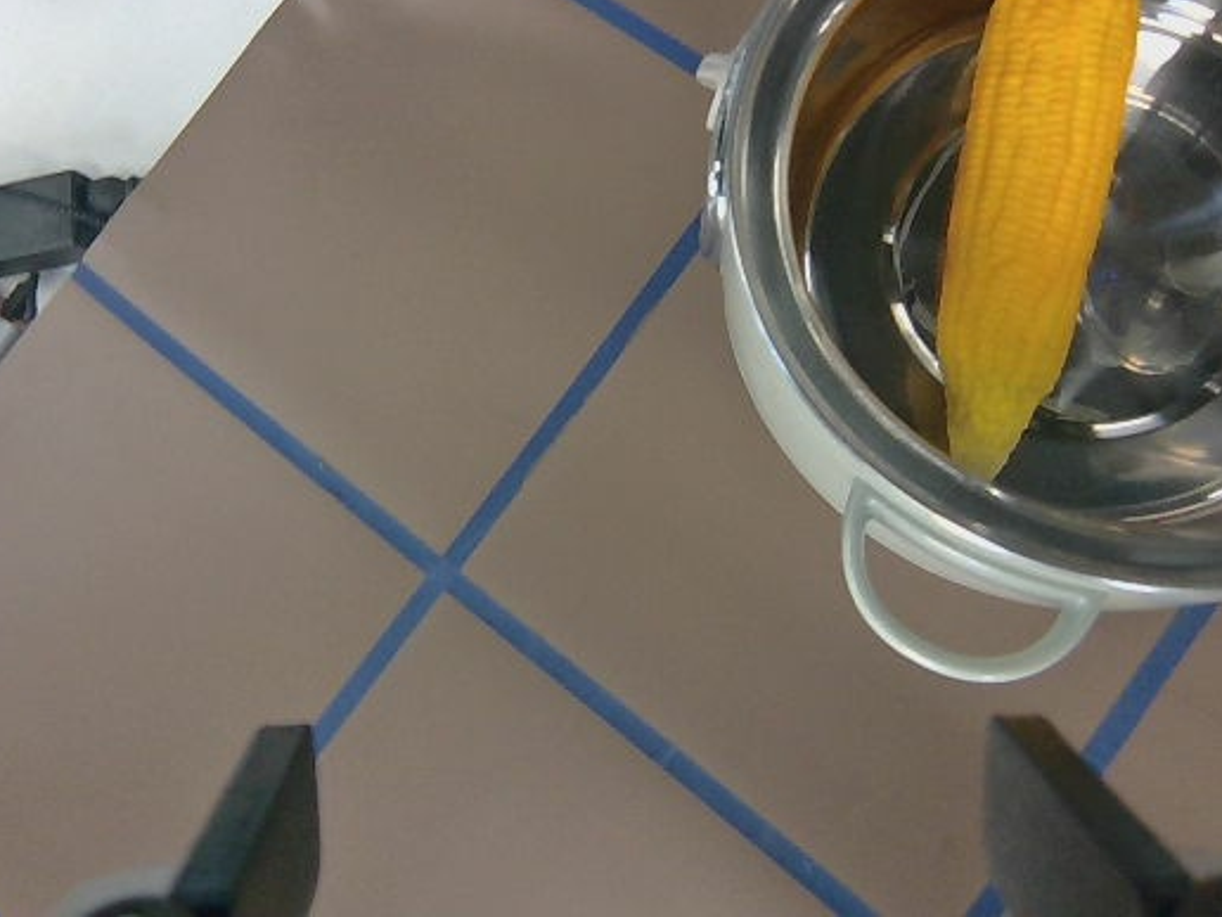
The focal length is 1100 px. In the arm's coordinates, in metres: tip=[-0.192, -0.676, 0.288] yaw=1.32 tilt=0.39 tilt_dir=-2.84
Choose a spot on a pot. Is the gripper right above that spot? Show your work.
Pot: pixel (1208, 382)
Spot straight below the gripper: (741, 652)
Gap right in the picture ≈ 0.167 m
Gap up in the picture ≈ 0.091 m
Picture right, in the arm's axes = (cos(yaw), sin(yaw)) = (cos(1.32), sin(1.32)) = (0.248, 0.969)
Picture up, in the arm's axes = (-sin(yaw), cos(yaw)) = (-0.969, 0.248)
Move = gap right · picture right + gap up · picture up = 0.167 · (0.248, 0.969) + 0.091 · (-0.969, 0.248) = (-0.047, 0.184) m
New position = tip + move = (-0.192, -0.676) + (-0.047, 0.184) = (-0.239, -0.492) m
Length of the move = √((-0.047)² + 0.184²) = 0.190 m
Lined up (within 0.02 m)? 0.190 ≥ 0.02, so no
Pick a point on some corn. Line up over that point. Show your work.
Corn: pixel (1062, 27)
Spot straight below the gripper: (741, 652)
Gap right in the picture ≈ 0.119 m
Gap up in the picture ≈ 0.203 m
Picture right, in the arm's axes = (cos(yaw), sin(yaw)) = (cos(1.32), sin(1.32)) = (0.248, 0.969)
Picture up, in the arm's axes = (-sin(yaw), cos(yaw)) = (-0.969, 0.248)
Move = gap right · picture right + gap up · picture up = 0.119 · (0.248, 0.969) + 0.203 · (-0.969, 0.248) = (-0.167, 0.166) m
New position = tip + move = (-0.192, -0.676) + (-0.167, 0.166) = (-0.359, -0.510) m
Length of the move = √((-0.167)² + 0.166²) = 0.235 m
Lined up to begin with (within 0.02 m)? 0.235 ≥ 0.02, so no
